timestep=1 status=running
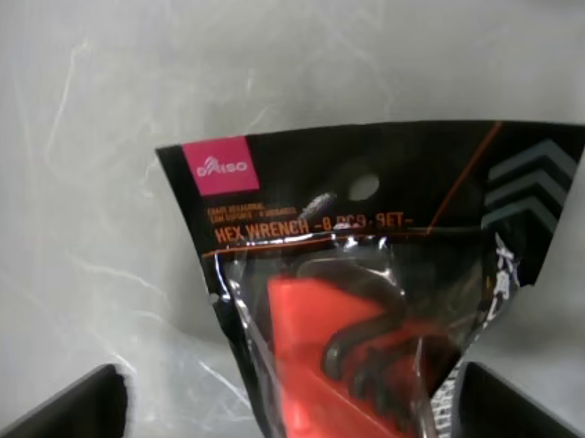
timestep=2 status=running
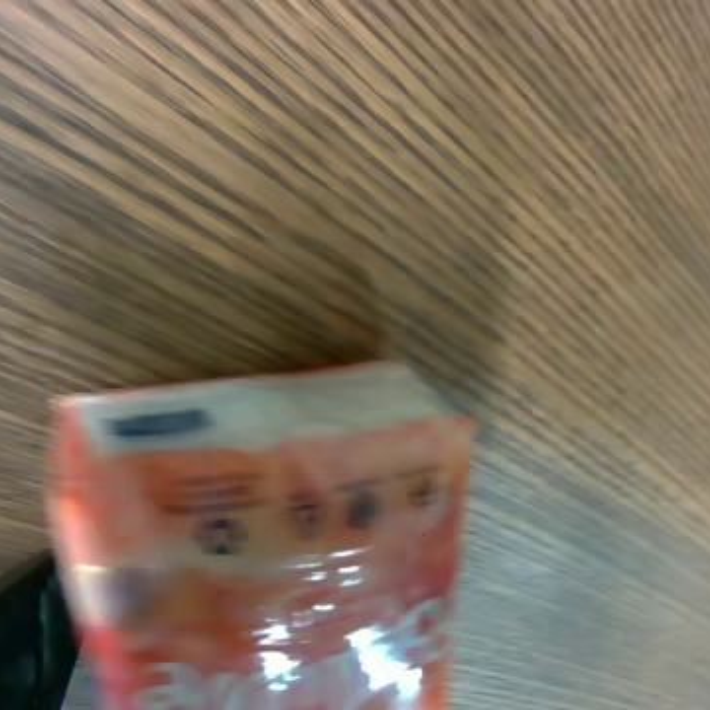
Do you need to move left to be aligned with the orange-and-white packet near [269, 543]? Yes.
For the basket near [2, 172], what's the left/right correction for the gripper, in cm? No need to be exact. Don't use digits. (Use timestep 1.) Seven centimetres left.
